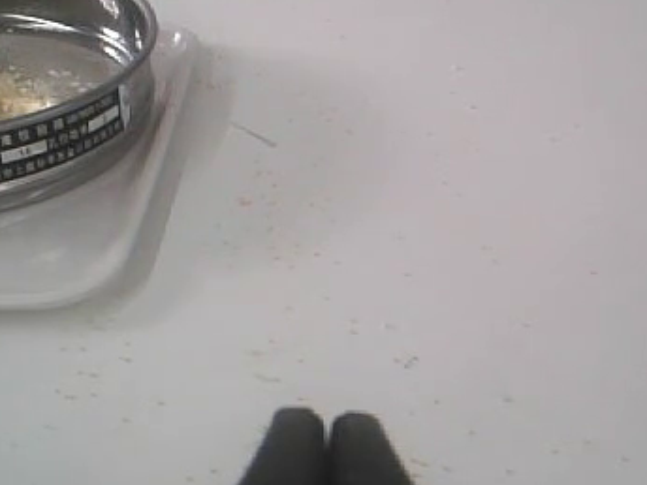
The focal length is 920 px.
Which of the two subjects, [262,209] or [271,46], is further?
[271,46]

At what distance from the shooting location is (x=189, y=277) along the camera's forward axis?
40.0 centimetres

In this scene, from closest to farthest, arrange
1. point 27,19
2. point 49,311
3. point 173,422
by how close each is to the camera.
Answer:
point 173,422 → point 49,311 → point 27,19

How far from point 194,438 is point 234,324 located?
60 mm

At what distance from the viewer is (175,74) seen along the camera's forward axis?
0.540 m

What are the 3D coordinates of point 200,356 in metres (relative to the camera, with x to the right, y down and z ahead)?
(-0.048, 0.044, 0.361)

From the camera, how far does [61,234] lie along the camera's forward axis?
423 millimetres

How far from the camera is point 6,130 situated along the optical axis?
15.81 inches

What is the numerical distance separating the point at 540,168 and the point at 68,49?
0.921 feet

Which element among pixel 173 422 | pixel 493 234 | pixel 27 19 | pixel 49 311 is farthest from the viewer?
pixel 27 19

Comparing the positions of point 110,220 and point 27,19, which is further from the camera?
point 27,19

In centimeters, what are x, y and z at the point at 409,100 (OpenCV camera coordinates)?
(4.8, -8.0, 51.9)

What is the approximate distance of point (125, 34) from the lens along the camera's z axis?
1.712 feet

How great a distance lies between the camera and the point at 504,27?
1.940 ft

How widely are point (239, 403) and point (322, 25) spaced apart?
327 millimetres

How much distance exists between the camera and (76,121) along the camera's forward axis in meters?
0.424

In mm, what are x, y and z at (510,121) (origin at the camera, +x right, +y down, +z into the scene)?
(101, -65, 499)

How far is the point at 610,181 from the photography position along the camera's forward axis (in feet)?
1.482

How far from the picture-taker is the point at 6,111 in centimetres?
48.5

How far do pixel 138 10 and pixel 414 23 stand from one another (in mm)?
187

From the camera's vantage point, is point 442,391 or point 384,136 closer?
point 442,391

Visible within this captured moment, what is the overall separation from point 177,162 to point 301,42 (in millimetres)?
149

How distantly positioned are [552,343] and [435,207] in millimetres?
100
